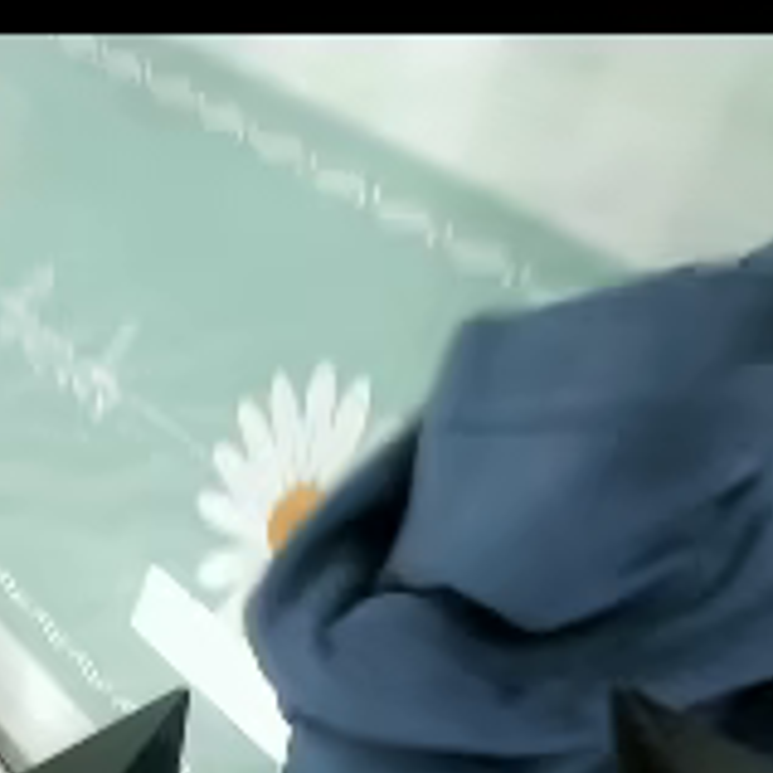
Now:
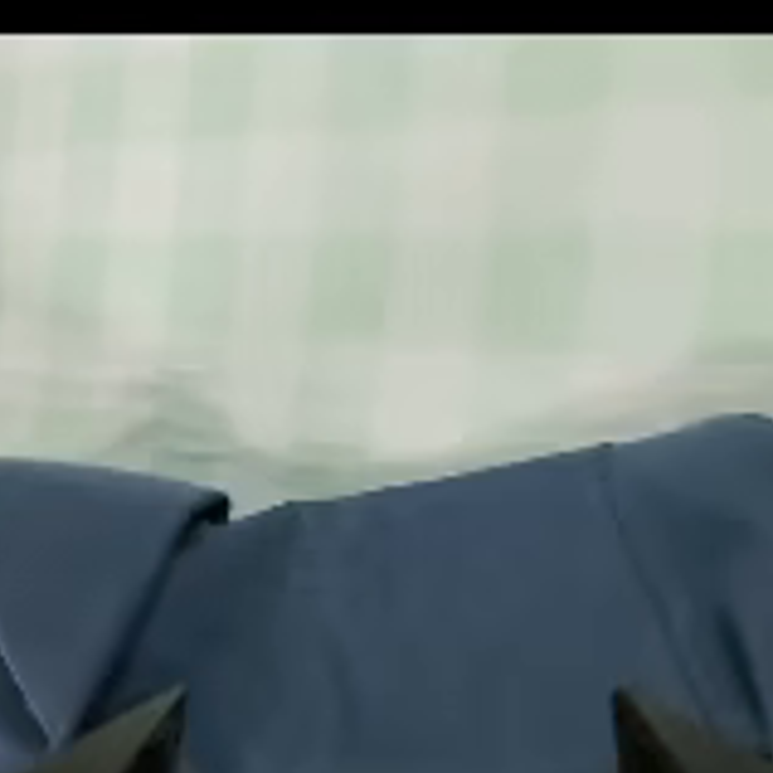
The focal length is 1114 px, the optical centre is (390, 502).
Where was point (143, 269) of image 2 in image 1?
out of view
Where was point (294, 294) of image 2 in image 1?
out of view
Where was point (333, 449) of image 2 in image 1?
out of view
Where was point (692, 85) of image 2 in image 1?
out of view
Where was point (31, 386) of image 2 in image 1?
out of view
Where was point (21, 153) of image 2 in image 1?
out of view
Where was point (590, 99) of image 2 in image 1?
out of view
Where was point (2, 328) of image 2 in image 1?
out of view
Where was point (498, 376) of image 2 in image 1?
out of view
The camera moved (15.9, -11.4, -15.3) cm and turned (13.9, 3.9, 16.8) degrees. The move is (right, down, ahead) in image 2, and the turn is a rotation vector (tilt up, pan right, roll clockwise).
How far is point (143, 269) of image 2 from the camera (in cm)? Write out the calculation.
Match in image 1: out of view, so can't triangulate
Estimated depth ≈ 47.4 cm
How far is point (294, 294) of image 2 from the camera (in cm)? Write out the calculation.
Match in image 1: out of view, so can't triangulate
Estimated depth ≈ 42.7 cm
